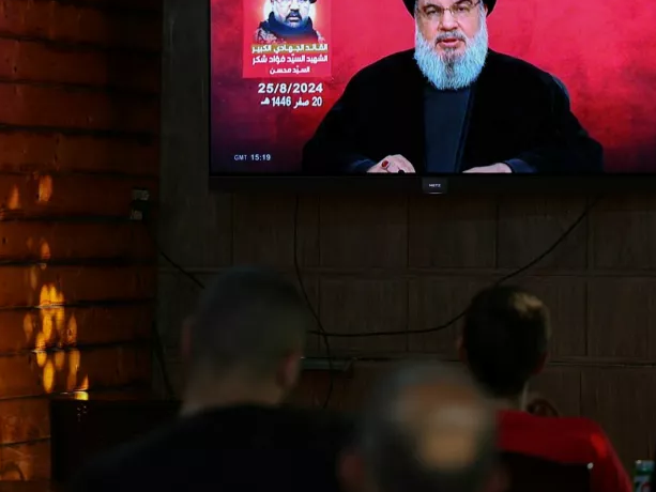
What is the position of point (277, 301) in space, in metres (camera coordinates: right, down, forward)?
(-0.08, 0.09, 4.57)

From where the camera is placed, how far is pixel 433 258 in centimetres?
1077

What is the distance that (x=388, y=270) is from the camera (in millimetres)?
10867

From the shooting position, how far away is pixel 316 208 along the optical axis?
11.0 m

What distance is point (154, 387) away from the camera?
11.3m

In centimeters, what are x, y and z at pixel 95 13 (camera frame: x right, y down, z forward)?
(-86, -87, 1079)

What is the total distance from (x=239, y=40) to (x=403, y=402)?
287 inches

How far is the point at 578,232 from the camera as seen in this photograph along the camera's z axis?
10476mm

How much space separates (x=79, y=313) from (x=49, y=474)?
26.6 inches

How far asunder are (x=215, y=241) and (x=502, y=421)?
19.7 feet

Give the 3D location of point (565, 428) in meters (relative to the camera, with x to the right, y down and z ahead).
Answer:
(0.43, 0.33, 5.31)

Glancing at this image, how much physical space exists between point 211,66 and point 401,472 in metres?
7.38

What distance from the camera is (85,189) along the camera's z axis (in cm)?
1072

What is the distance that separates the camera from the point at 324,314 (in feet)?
36.1

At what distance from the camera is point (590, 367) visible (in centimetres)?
1042

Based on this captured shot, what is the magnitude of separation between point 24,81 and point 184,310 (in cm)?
152

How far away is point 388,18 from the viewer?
34.2ft

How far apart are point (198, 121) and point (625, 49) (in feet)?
6.41
